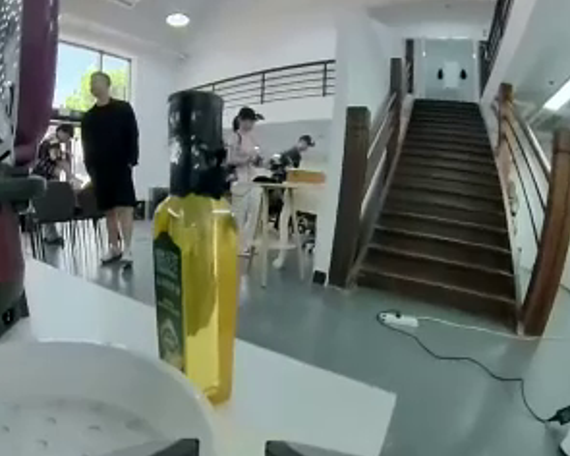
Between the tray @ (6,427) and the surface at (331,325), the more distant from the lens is the surface at (331,325).
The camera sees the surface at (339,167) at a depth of 2.15 meters.
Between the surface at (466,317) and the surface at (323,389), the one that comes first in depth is the surface at (323,389).
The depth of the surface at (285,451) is 0.08 meters.
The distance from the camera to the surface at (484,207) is 2.63 meters.
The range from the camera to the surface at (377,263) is 2.32 meters.
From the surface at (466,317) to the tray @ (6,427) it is 2.16 meters.
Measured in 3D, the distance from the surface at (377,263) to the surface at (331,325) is 0.94 meters.
